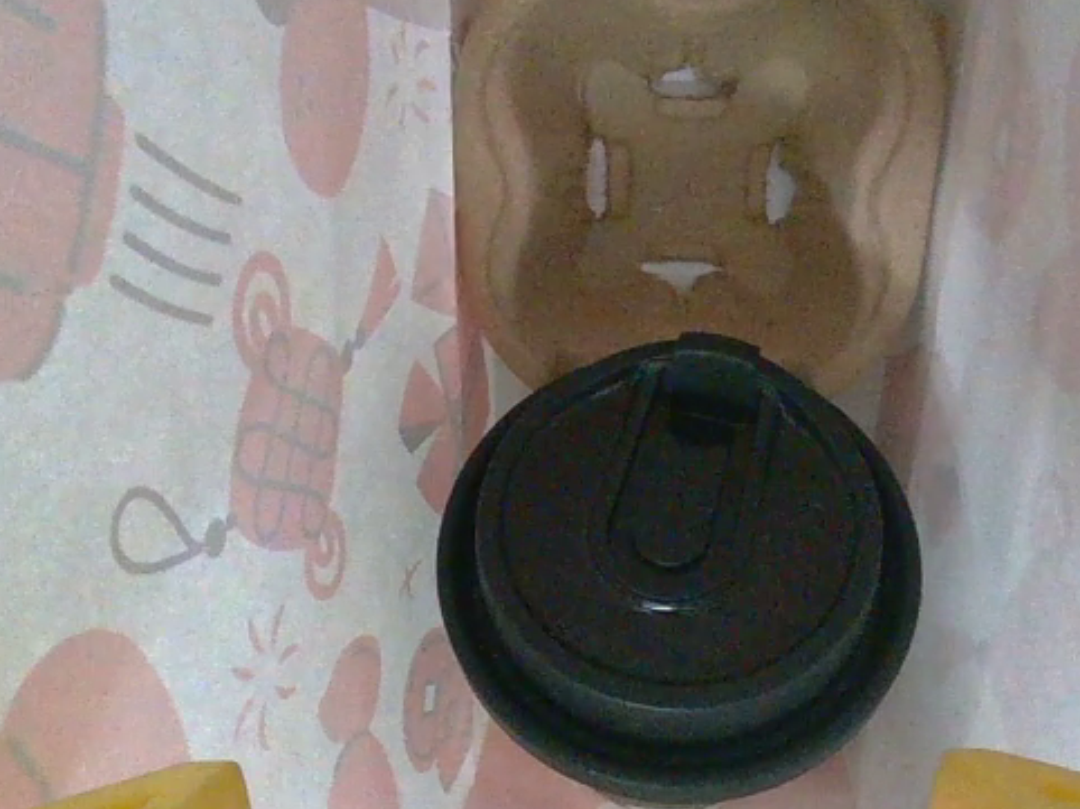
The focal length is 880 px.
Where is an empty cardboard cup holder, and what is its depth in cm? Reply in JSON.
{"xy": [691, 175], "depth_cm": 22.6}
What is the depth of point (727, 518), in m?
0.15
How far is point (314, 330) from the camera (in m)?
0.14
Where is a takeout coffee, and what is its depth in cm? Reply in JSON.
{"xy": [680, 590], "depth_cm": 15.0}
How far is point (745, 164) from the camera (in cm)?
22.3
